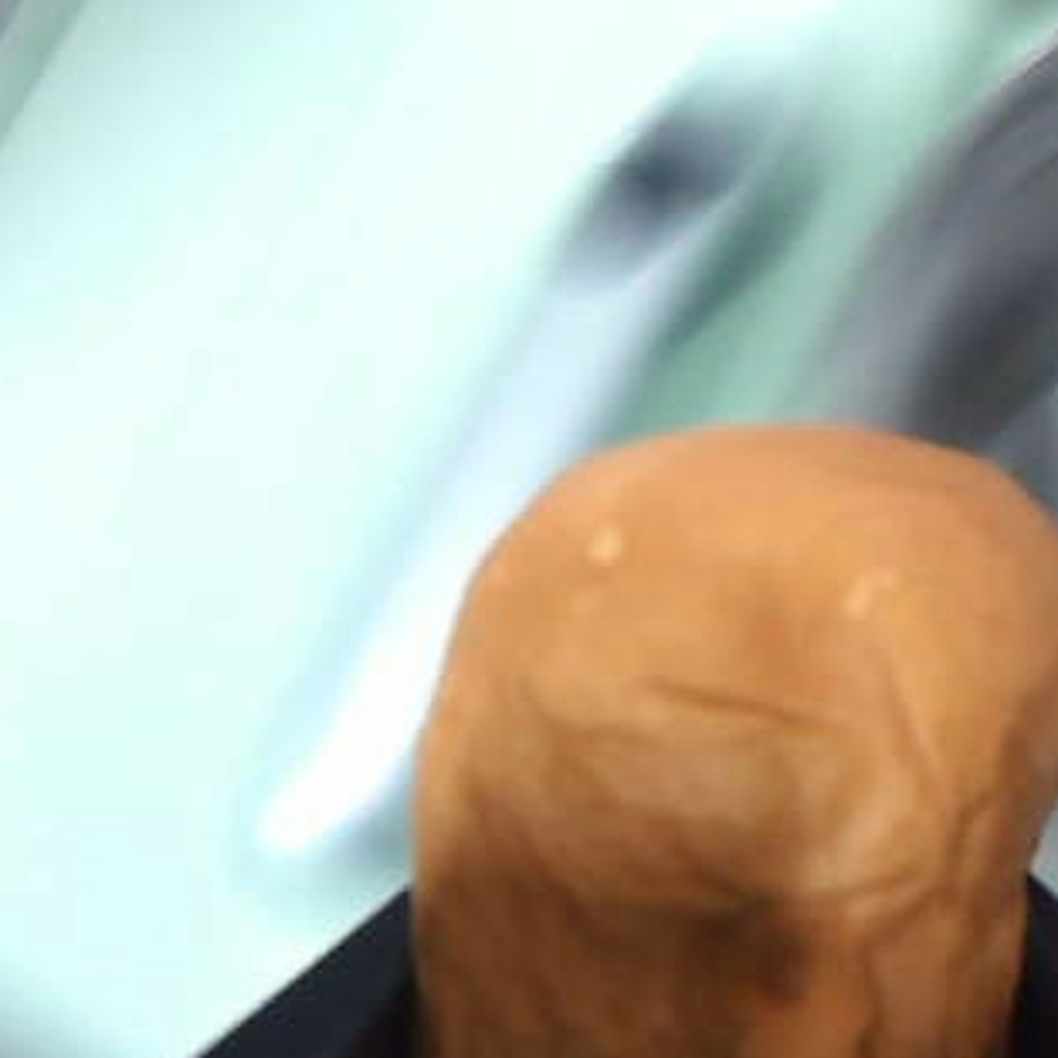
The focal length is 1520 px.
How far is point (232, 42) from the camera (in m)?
0.289
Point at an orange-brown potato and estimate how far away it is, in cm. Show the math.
Location: (747, 744)
Opposite edges: (417, 895), (1020, 918)
Apparent size = √((1020 − 417)² + (918 − 895)²) = 603 px
Physical size ≈ 3.9 cm
Distance from the camera = focal length × physical size / apparent size = 1520 × 3.9 / 603 = 9.8 cm
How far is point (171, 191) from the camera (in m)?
0.285
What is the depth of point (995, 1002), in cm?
9.7
